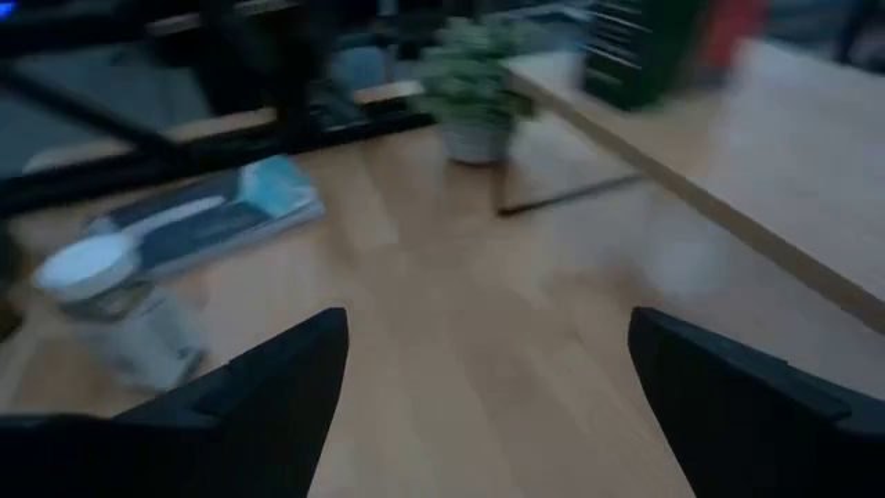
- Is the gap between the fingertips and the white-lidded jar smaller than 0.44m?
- yep
